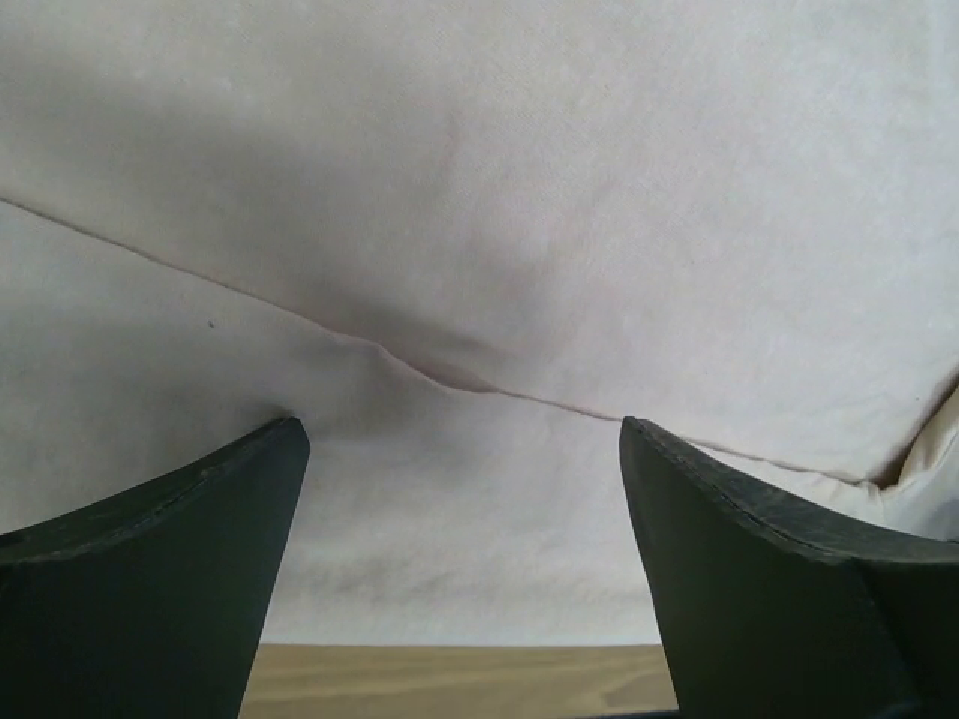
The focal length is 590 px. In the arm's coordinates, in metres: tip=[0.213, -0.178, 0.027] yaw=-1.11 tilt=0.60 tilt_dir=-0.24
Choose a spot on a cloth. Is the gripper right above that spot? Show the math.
Cloth: at (468, 232)
Where the gripper would land: (434, 397)
Gap right in the picture ≈ 0.010 m
Gap up in the picture ≈ 0.047 m
Picture right, in the arm's axes = (cos(yaw), sin(yaw)) = (cos(-1.11), sin(-1.11)) = (0.445, -0.896)
Picture up, in the arm's axes = (-sin(yaw), cos(yaw)) = (0.896, 0.445)
Move = gap right × picture right + gap up × picture up = 0.010 × (0.445, -0.896) + 0.047 × (0.896, 0.445) = (0.047, 0.012) m
Goal = tip + move = (0.213, -0.178) + (0.047, 0.012) = (0.260, -0.166) m
Length of the move = √(0.047² + 0.012²) = 0.049 m
Lined up (within 0.02 m)? 0.049 ≥ 0.02, so no
